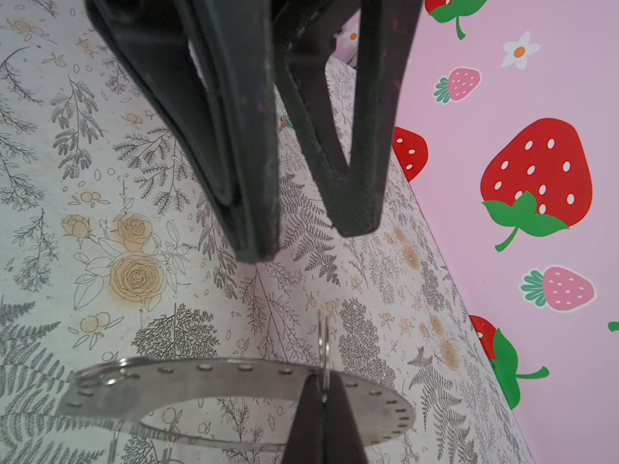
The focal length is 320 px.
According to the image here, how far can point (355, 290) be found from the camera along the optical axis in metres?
0.416

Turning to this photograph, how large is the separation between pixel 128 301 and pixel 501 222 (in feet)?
1.921

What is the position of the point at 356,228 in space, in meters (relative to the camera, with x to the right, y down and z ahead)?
(0.013, -0.001, 0.085)

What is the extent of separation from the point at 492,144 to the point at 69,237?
647 mm

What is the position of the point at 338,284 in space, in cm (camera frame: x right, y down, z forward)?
(3.7, 6.0, 40.1)

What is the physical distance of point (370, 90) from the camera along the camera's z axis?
73 millimetres

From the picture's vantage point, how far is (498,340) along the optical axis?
56.5 centimetres

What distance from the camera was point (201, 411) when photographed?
252 millimetres

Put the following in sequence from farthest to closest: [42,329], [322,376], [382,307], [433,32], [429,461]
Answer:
[433,32] > [382,307] > [429,461] > [42,329] > [322,376]

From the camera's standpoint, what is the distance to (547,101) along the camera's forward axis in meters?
0.519

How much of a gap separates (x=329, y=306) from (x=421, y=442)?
17.6 centimetres

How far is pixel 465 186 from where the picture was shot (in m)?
0.620

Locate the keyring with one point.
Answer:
(219, 374)

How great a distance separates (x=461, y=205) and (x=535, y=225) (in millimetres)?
132

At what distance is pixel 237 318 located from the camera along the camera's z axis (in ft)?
0.989

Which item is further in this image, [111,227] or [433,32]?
[433,32]

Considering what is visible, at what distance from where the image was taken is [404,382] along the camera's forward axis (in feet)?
1.303

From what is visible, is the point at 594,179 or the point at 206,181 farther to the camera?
the point at 594,179
